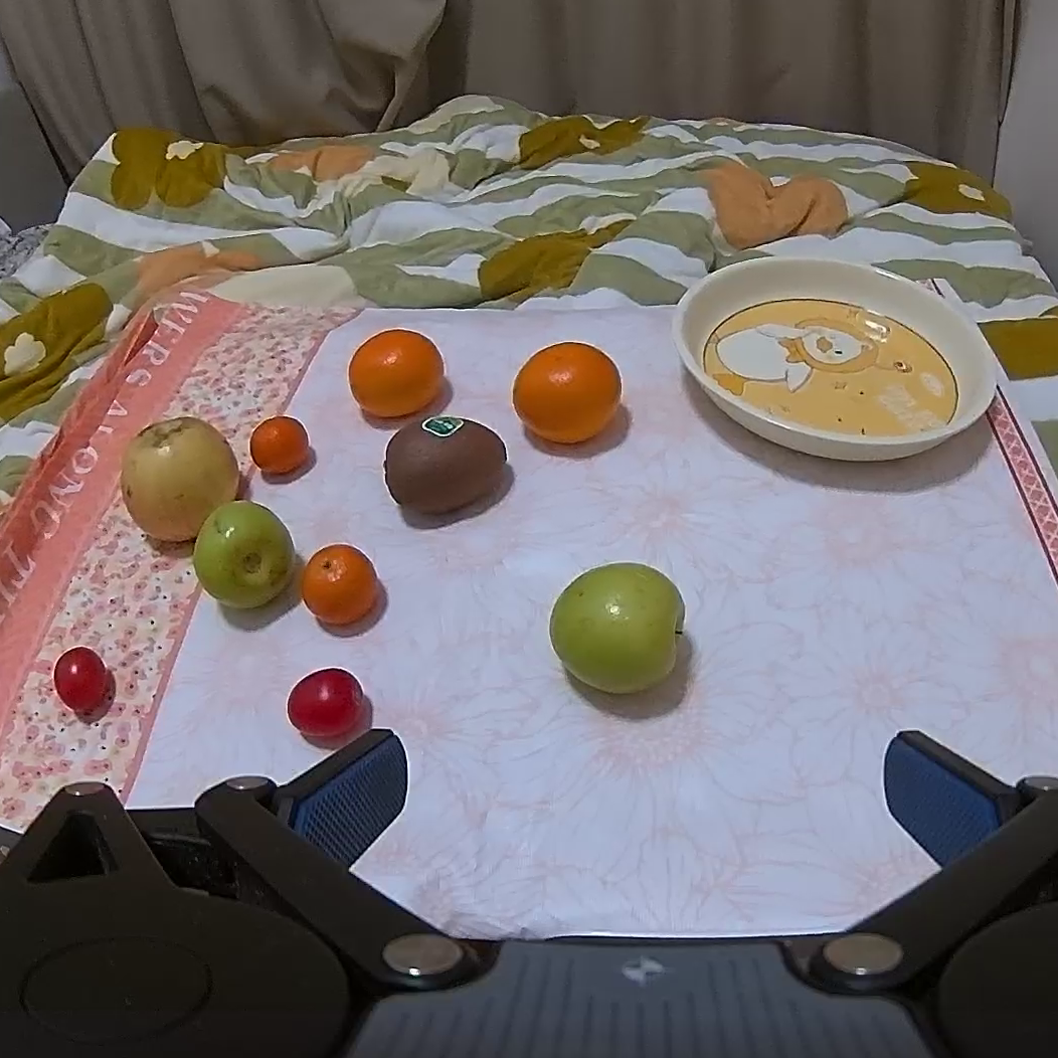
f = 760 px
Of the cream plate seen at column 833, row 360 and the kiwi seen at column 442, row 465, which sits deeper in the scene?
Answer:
the cream plate
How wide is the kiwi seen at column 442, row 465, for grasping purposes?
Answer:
6.4 cm
